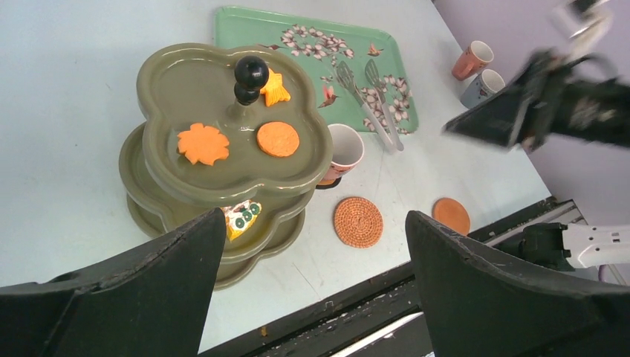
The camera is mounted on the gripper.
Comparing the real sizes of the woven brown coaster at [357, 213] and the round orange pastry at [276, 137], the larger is the woven brown coaster.
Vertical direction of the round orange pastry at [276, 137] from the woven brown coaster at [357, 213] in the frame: up
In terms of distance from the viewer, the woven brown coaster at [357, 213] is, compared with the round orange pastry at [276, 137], farther.
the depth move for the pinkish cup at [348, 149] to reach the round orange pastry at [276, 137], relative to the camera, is closer
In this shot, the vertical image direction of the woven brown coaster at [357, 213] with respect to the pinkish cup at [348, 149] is down.
